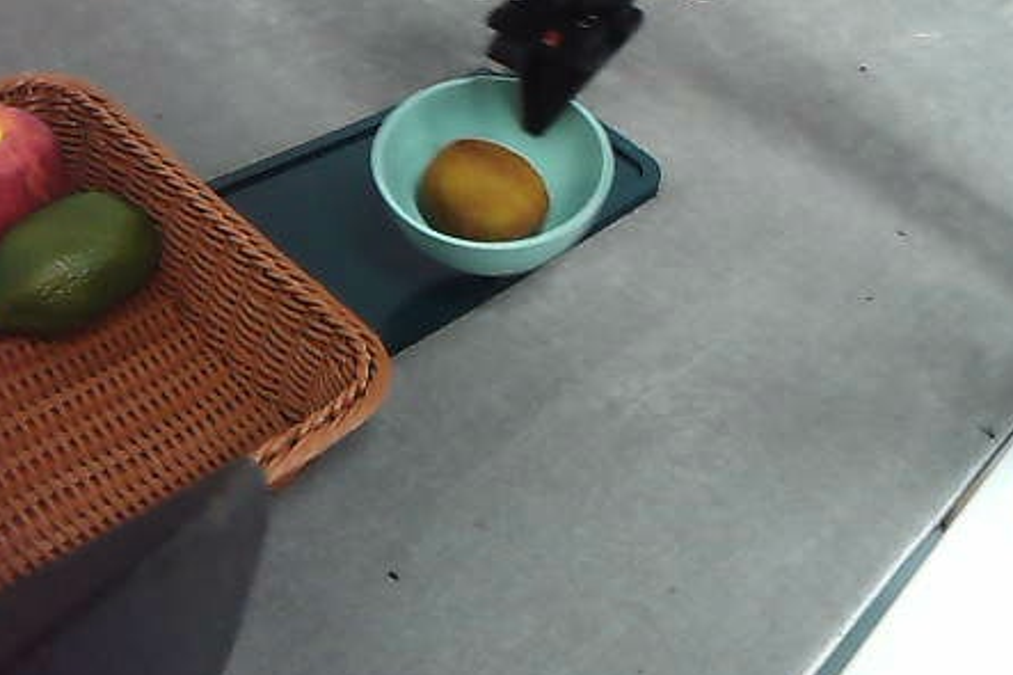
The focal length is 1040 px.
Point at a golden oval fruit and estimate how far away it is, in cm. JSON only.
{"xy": [481, 188], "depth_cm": 56.7}
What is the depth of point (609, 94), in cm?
74.1
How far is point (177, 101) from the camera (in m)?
0.655
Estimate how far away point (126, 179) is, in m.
0.532
